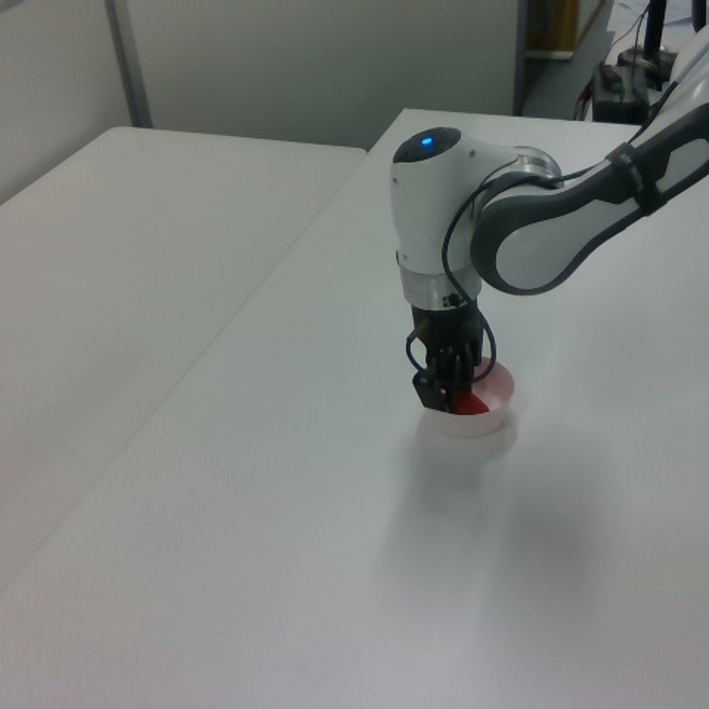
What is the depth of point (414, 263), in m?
0.936
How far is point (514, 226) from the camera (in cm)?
80.9
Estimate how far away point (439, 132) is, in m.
0.890
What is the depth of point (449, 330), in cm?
98.1
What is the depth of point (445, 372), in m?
1.025
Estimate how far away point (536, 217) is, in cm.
80.6
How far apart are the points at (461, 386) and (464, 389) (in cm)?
0.5
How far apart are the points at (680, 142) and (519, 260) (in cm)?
16.8
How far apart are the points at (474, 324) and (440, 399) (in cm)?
9.5
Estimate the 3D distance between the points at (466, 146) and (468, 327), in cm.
20.7
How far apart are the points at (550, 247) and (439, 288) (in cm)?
16.0
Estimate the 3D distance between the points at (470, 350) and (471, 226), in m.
0.184
